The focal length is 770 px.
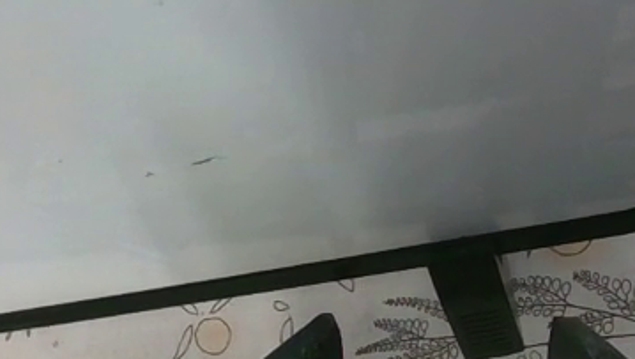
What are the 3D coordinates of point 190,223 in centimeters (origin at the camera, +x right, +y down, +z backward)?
(-2.3, 0.8, -14.8)

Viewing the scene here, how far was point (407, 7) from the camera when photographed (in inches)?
4.31

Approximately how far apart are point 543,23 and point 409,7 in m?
0.02

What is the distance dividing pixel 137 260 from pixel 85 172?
2.4 cm

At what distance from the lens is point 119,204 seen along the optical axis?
145 millimetres

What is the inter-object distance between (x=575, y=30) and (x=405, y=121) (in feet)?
0.10

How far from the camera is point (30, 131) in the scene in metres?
0.14

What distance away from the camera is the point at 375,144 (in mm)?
128

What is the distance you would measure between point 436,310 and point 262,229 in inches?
2.04

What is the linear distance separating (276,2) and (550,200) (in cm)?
5.8

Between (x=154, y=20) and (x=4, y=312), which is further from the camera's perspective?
(x=4, y=312)

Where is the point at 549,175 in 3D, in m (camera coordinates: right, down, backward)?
(0.040, -0.001, -0.128)

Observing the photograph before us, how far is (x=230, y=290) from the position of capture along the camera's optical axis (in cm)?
16.0

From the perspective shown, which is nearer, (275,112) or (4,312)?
(275,112)

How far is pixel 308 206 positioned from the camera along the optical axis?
0.14 metres

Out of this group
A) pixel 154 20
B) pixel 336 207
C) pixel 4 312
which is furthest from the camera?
pixel 4 312

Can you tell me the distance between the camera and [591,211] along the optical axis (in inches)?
5.23

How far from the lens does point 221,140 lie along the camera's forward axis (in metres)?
0.13

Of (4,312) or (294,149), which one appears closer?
(294,149)

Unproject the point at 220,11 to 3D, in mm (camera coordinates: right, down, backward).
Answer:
(-13, -24, -114)

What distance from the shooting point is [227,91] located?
0.12 m

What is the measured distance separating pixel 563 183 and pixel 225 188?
5.9 centimetres

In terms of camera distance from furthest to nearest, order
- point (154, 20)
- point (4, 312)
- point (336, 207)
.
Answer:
point (4, 312) → point (336, 207) → point (154, 20)
